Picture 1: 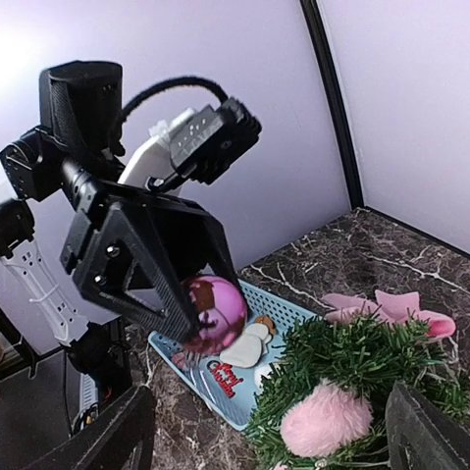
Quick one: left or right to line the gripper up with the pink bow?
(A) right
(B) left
(A)

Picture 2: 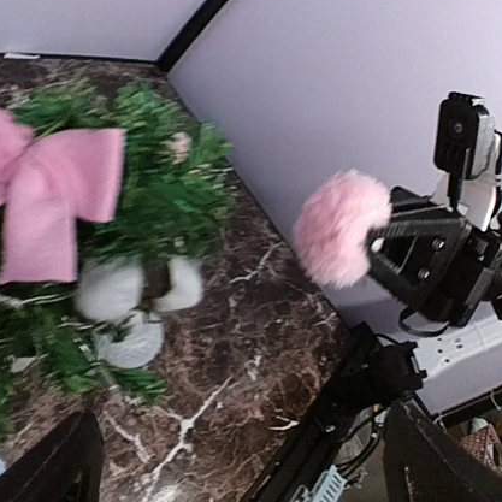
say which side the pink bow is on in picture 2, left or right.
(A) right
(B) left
(B)

